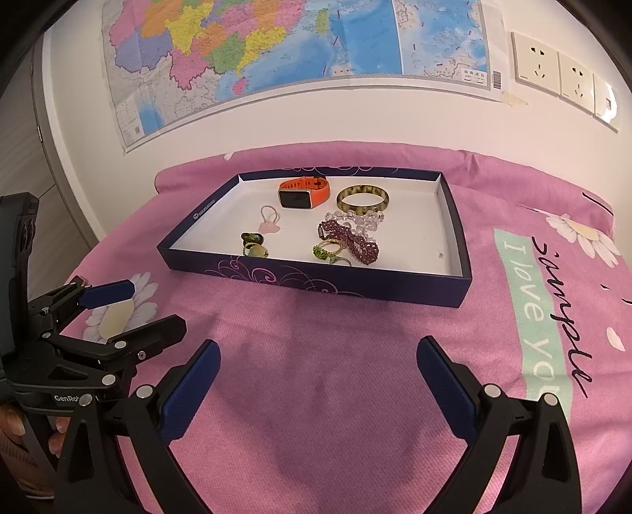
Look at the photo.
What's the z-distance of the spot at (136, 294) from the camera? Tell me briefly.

22.5 centimeters or so.

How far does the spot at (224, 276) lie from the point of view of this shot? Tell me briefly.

Estimated at 21.7 centimeters.

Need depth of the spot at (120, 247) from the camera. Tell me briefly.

32.3 centimeters, roughly.

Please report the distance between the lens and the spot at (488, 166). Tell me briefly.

That's 27.1 centimeters.

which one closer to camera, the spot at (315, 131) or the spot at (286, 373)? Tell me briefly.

The spot at (286, 373), by the look of it.

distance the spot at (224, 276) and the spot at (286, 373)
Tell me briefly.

Just about 11.7 centimeters.

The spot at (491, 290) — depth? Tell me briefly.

Roughly 16.1 centimeters from the viewpoint.

